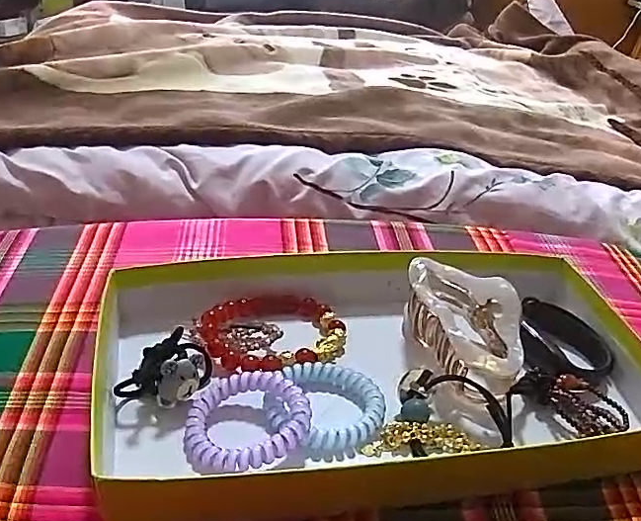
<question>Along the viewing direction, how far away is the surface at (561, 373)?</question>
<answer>Roughly 302 mm</answer>
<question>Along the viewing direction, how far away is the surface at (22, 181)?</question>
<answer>Roughly 656 mm</answer>
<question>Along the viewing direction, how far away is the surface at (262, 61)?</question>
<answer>Roughly 1155 mm</answer>
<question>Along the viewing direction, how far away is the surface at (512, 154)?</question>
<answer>Roughly 878 mm</answer>
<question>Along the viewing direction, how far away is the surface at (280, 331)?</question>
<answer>Roughly 307 mm</answer>
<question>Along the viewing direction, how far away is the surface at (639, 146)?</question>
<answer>Roughly 1101 mm</answer>
